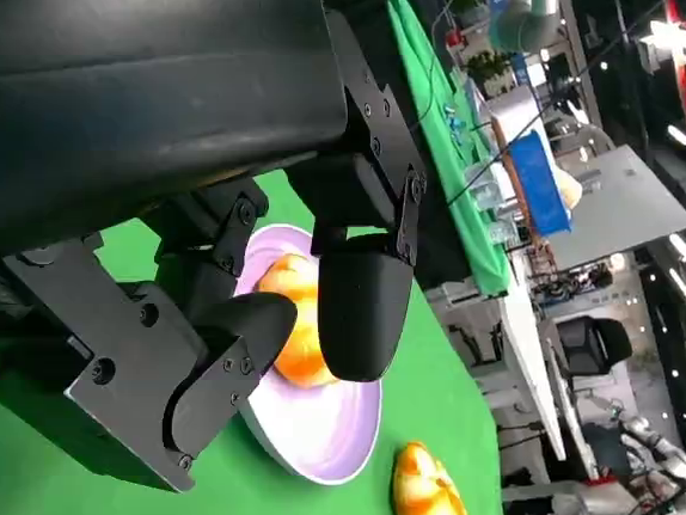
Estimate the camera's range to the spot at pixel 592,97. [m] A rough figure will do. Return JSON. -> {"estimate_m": 5.1}
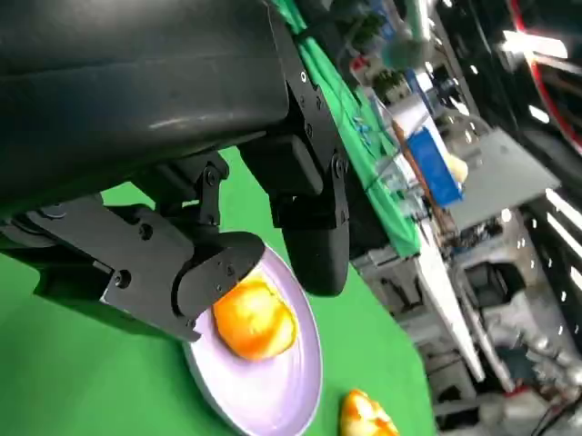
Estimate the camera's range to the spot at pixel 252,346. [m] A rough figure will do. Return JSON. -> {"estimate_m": 0.3}
